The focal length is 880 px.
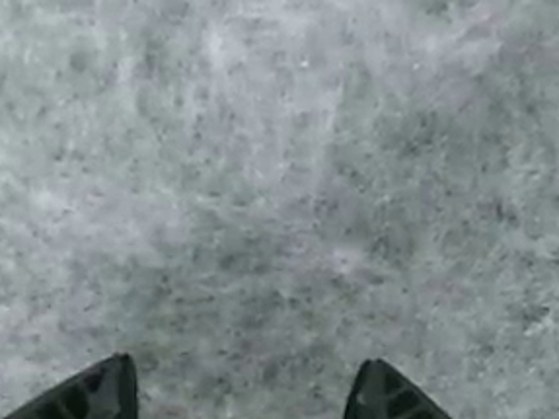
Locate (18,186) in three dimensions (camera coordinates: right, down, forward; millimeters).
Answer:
(-41, -4, 135)

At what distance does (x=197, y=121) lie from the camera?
0.463 ft

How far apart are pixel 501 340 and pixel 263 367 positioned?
1.60 inches

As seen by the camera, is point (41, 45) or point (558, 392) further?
point (558, 392)

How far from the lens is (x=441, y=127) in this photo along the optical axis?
0.150m

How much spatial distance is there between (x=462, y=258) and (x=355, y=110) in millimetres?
31

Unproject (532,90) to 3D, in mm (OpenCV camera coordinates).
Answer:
(41, -19, 154)

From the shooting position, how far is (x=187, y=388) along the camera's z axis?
14.2 centimetres

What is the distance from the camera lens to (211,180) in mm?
142

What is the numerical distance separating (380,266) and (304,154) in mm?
22

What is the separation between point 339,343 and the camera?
148 millimetres

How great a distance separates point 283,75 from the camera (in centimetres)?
14.4

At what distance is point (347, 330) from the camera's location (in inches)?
5.83

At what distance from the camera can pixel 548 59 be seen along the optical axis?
154 millimetres

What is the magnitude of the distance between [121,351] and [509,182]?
70 mm

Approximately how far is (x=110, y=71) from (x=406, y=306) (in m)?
0.062

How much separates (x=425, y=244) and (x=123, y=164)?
0.052 m

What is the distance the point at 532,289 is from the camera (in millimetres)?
155

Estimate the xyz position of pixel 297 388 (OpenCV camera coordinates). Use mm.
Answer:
(3, 29, 146)
